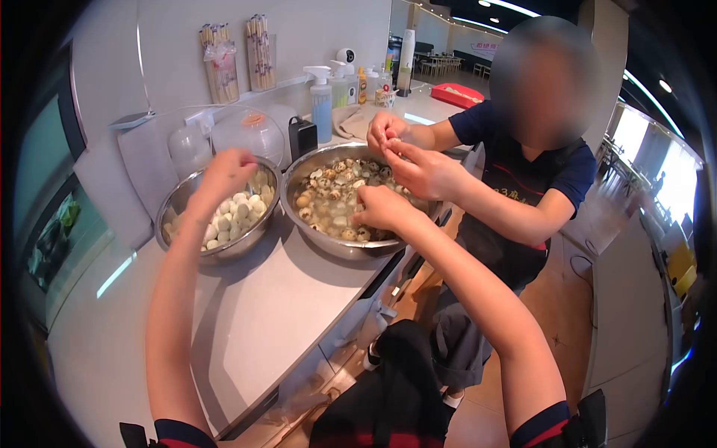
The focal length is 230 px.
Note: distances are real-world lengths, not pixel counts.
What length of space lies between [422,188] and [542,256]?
1.948 ft

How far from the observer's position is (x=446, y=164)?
1.014 ft

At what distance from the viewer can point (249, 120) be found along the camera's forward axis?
0.52m

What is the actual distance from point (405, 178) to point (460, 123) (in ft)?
1.35

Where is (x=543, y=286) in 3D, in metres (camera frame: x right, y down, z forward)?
(1.274, 0.450, 1.204)

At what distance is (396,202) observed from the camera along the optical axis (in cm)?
31.0

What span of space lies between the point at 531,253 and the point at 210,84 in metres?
1.07

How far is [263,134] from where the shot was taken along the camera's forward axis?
0.55 m

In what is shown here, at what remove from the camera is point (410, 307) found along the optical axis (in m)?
1.16

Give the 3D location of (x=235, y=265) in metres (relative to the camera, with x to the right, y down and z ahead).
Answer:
(-0.232, 0.078, 0.365)

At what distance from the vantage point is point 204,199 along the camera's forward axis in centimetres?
23.2

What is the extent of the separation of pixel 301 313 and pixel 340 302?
2.44 inches

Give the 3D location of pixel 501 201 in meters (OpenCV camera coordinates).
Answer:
(0.241, -0.036, 0.346)

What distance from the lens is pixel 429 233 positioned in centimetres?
27.1

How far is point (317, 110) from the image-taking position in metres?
0.59

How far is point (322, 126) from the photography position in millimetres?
626
